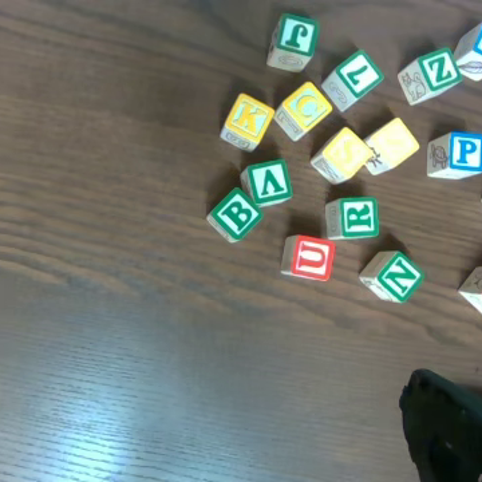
Q1. I need the width of the cube.
A1. 34 mm.

Q2. How far away from the viewer does the cube sit?
A2. 329 mm.

